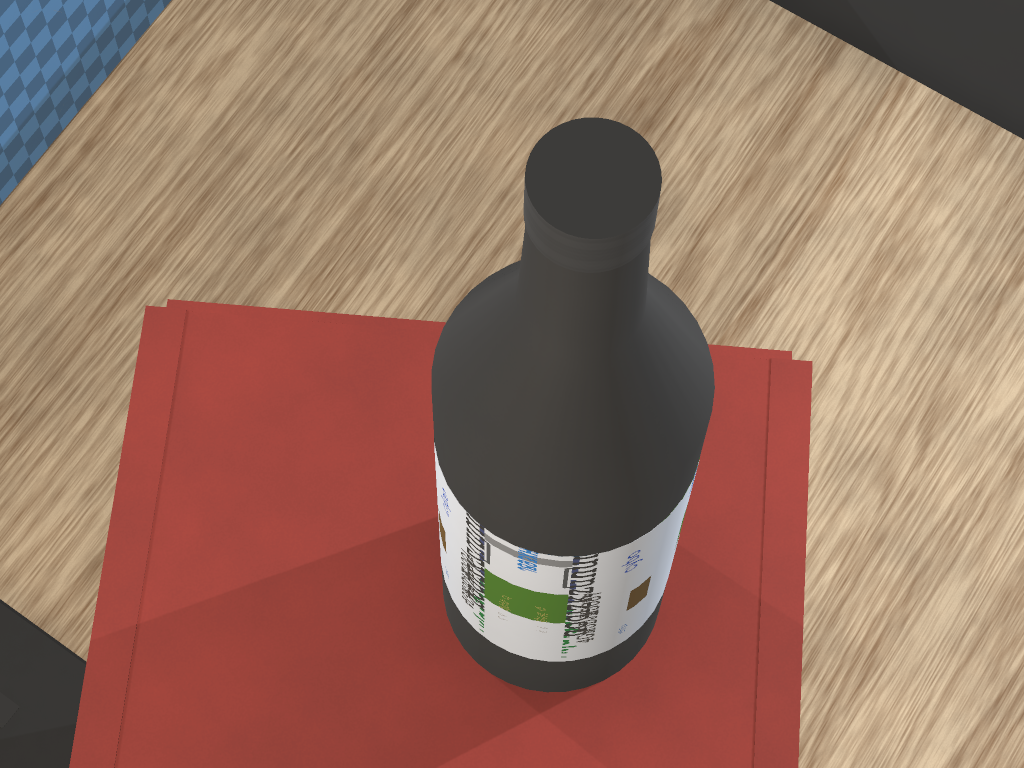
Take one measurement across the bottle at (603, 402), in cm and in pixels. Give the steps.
Real span ≈ 7.4 cm
Opposite edges: (433, 411), (713, 397)
Span in the image = √((713 - 433)² + (411 - 397)²) = 280 px
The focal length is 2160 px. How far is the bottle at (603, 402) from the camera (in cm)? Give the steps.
Distance = focal length × real span / span in the image = 2160 × 7.4 / 280 = 57.1 cm
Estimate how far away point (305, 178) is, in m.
1.435
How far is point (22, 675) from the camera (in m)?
1.291
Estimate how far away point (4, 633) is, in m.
1.301
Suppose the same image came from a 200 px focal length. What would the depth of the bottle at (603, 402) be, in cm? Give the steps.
Distance = focal length × real span / span in the image = 200 × 7.4 / 280 = 5.3 cm
